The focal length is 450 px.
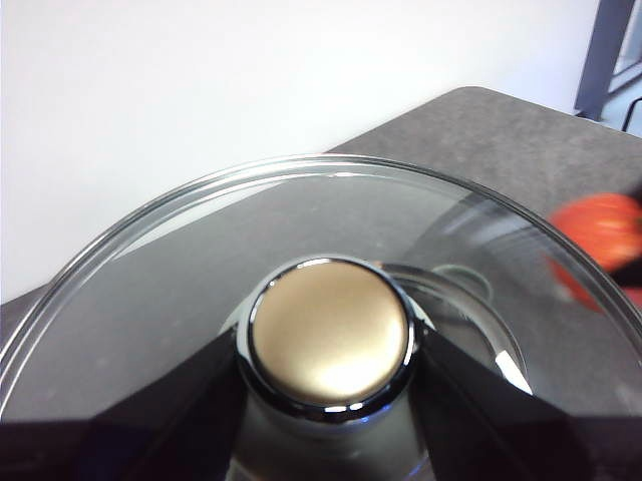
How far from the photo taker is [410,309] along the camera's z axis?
111 mm

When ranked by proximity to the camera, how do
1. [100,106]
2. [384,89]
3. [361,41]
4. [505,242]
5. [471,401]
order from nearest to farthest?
[471,401] < [505,242] < [100,106] < [361,41] < [384,89]

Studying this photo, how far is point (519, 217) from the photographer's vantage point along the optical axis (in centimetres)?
19.3

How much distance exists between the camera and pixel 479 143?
871mm

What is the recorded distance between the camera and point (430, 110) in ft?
3.255

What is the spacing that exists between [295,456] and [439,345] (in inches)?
1.71

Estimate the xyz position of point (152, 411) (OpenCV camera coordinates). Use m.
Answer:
(-0.031, 0.031, 0.082)

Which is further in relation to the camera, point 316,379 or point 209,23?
point 209,23

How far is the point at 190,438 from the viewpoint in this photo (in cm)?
8.6

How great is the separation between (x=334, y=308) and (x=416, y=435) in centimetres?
4.0

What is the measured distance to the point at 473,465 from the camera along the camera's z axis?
0.085 metres

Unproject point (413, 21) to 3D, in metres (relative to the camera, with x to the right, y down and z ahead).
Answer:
(0.166, -0.428, 0.890)

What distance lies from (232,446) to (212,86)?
68.2cm

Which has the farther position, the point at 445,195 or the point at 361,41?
the point at 361,41

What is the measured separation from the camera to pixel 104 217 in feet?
2.307

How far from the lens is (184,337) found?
0.565m

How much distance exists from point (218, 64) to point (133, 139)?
0.558ft

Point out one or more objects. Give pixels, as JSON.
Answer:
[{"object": "glass lid", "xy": [201, 271]}, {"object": "pumpkin", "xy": [602, 230]}]
